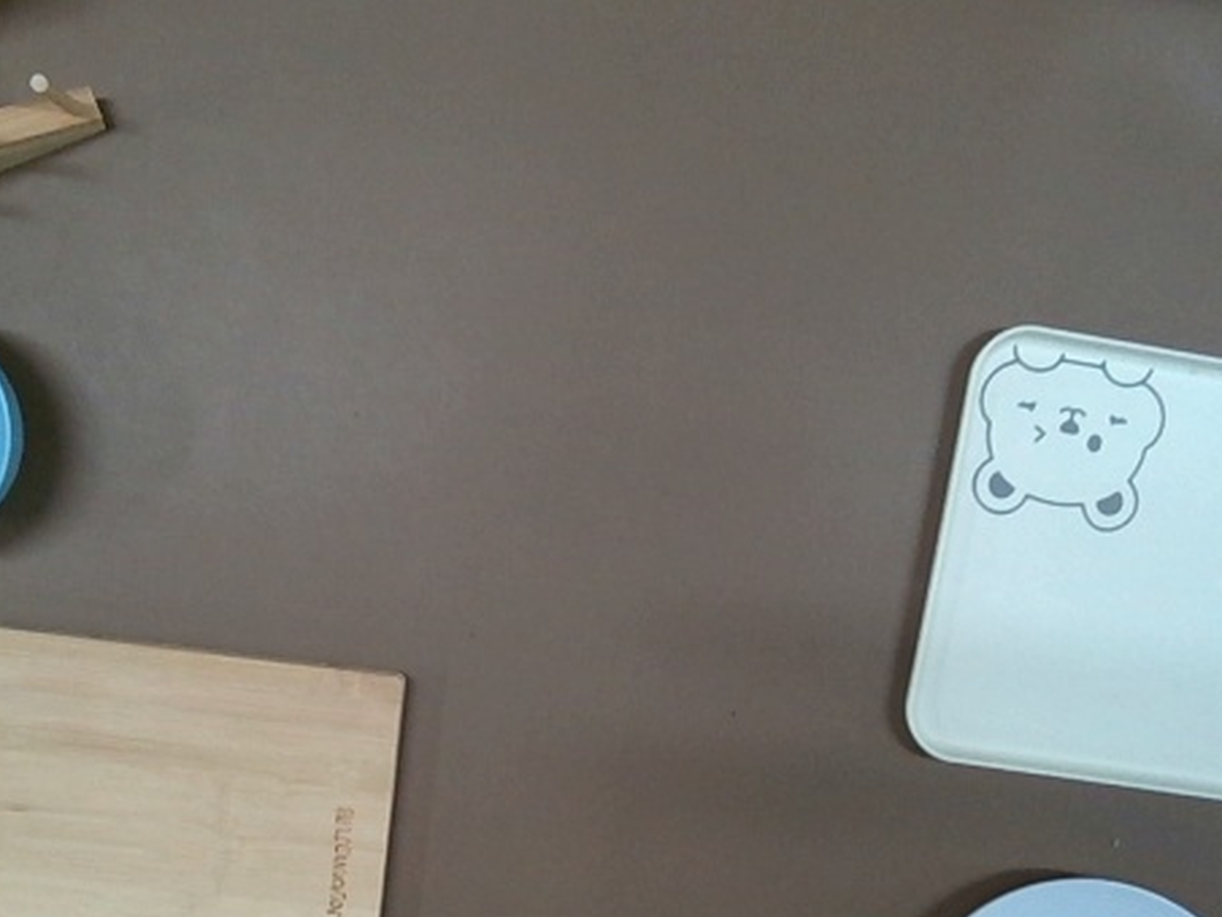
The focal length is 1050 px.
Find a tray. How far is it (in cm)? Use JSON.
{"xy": [1171, 593], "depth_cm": 64.3}
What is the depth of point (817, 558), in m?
0.64
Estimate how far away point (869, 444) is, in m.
0.63
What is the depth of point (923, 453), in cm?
63.2
